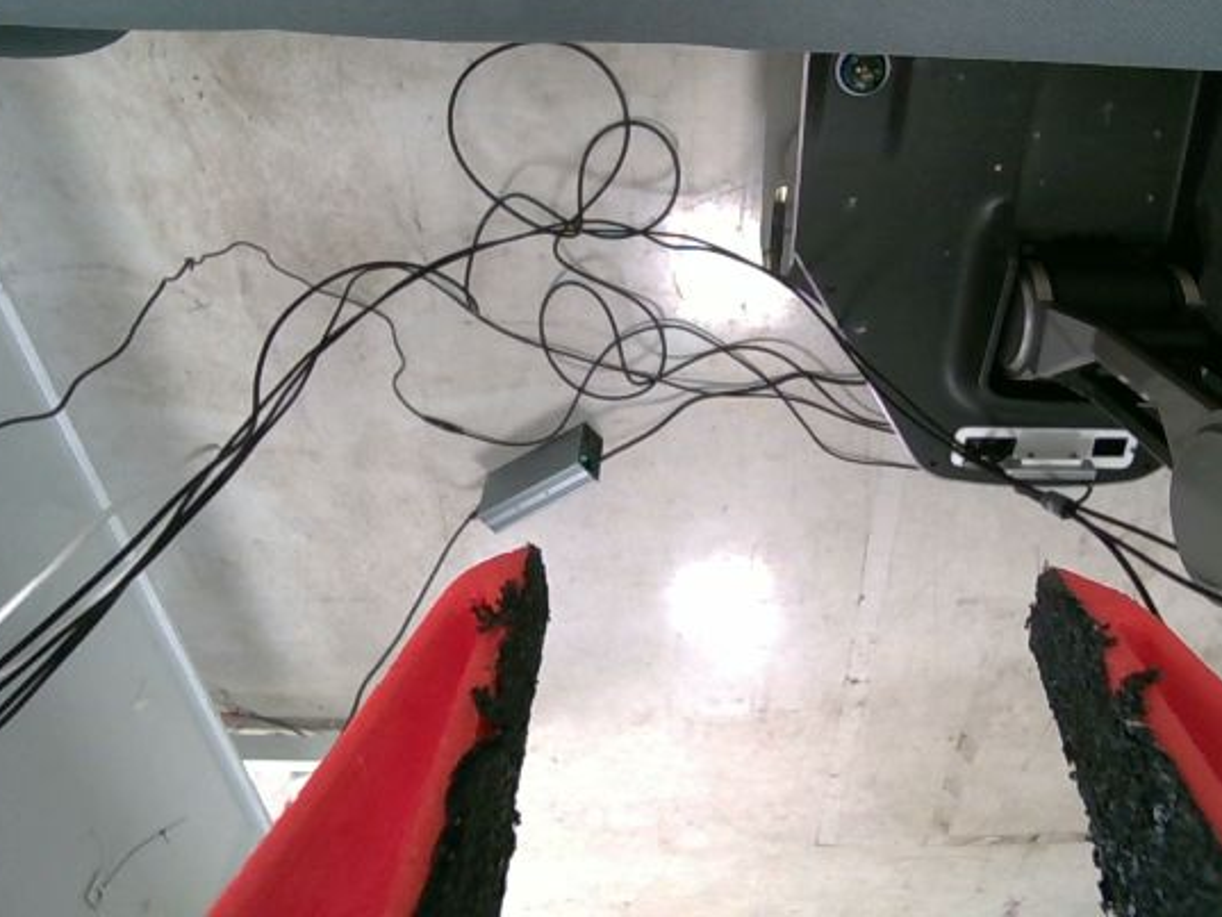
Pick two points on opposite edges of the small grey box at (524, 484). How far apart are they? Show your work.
Real size ≈ 21.9 cm
Edges: (479, 509), (601, 443)
Apparent size = √((601 - 479)² + (509 - 443)²) = 139 px
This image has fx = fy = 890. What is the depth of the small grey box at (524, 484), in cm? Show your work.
Distance from the camera = focal length × real size / apparent size = 890 × 21.9 / 139 = 140.2 cm
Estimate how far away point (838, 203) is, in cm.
88.3
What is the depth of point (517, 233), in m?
1.200
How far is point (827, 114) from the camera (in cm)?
84.3
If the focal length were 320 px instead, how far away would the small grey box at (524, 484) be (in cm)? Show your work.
Distance from the camera = focal length × real size / apparent size = 320 × 21.9 / 139 = 50.4 cm
